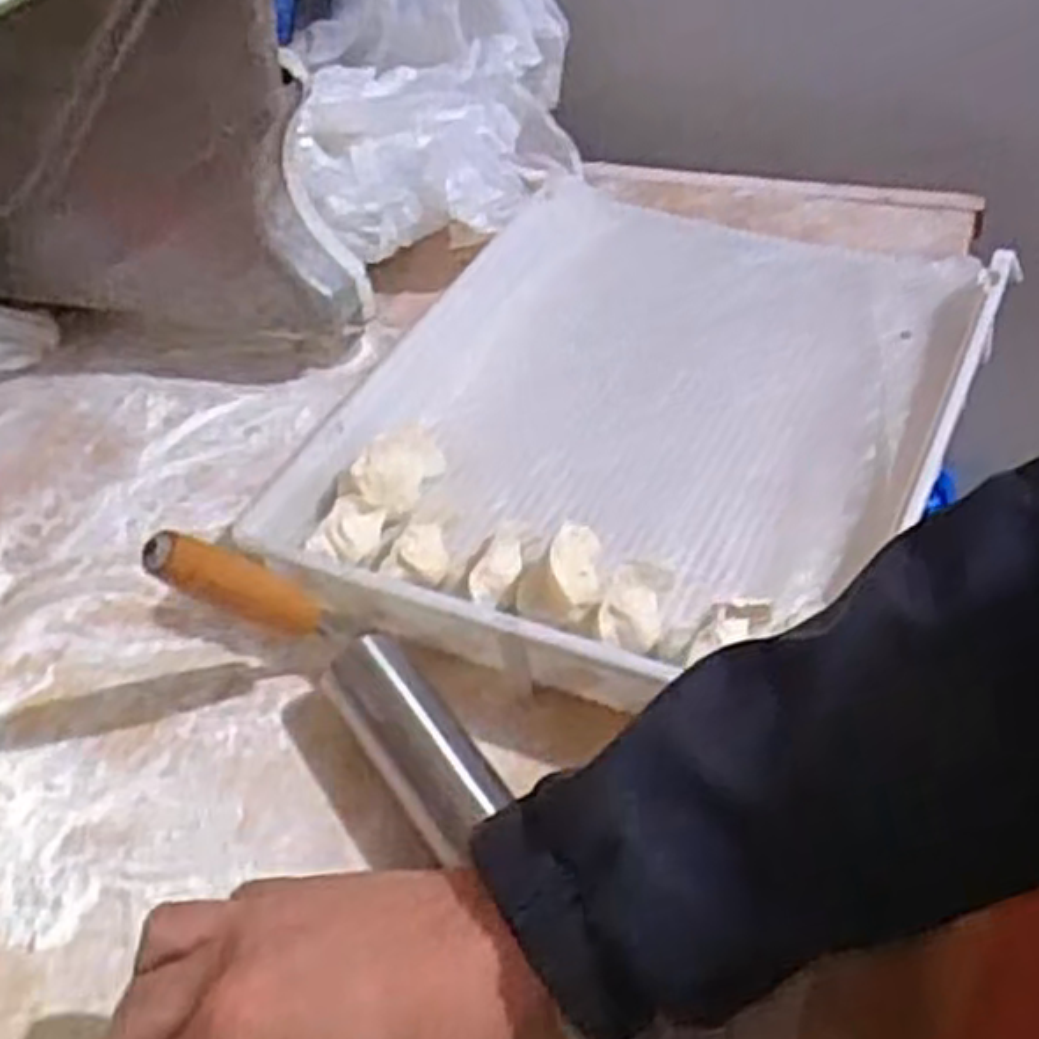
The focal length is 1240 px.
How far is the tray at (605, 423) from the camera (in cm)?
66.5
